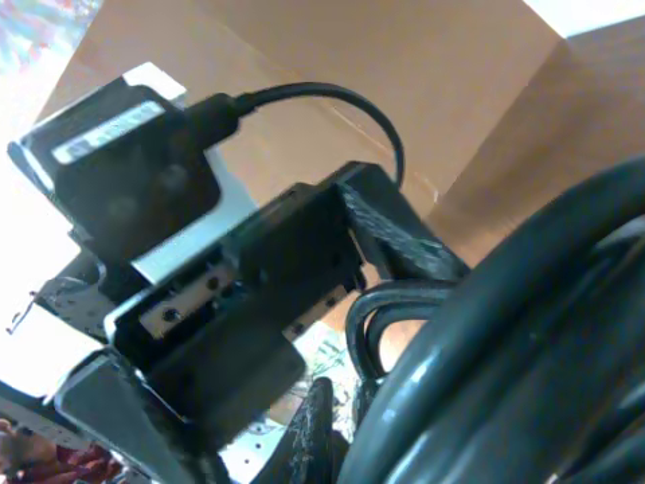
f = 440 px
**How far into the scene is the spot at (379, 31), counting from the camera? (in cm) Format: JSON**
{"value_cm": 85.5}

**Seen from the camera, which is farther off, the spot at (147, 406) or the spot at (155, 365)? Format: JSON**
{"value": "spot at (155, 365)"}

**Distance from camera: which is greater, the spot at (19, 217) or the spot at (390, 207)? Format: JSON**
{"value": "spot at (19, 217)"}

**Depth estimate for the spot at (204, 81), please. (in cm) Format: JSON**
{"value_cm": 86.9}

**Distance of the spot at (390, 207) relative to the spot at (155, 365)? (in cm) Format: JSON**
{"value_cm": 11.1}

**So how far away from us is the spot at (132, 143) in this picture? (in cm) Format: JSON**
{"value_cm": 13.3}

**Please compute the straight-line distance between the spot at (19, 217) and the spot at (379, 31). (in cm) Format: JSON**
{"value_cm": 228.0}

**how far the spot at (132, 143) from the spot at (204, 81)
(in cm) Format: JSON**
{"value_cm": 80.8}

